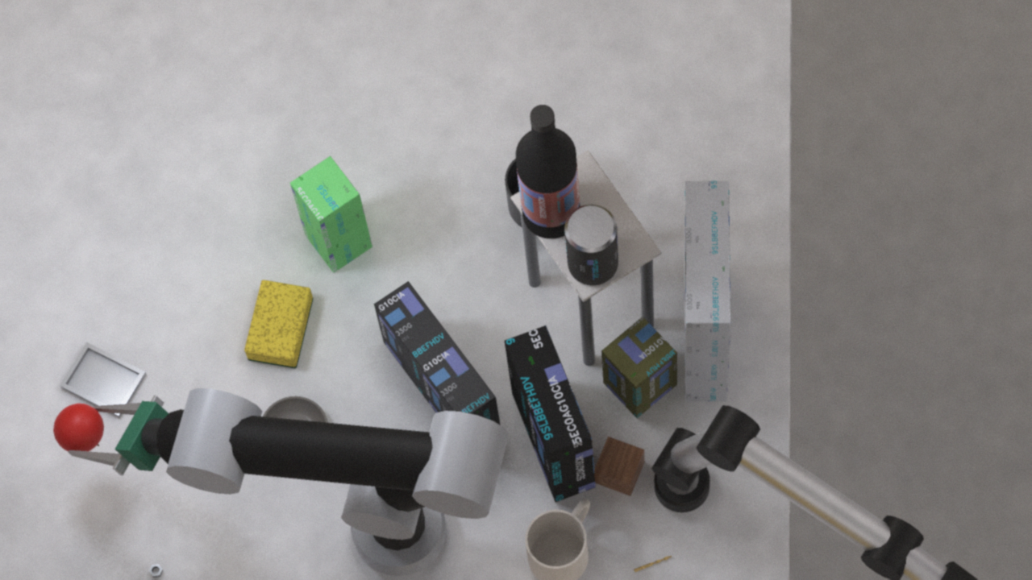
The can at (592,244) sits 12.6 feet from the camera.
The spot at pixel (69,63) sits 14.5 feet from the camera.
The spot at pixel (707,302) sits 12.8 feet from the camera.
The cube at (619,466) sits 13.4 feet from the camera.
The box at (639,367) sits 13.3 feet from the camera.
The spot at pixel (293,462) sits 12.4 feet from the camera.
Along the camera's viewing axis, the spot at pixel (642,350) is 13.3 feet out.
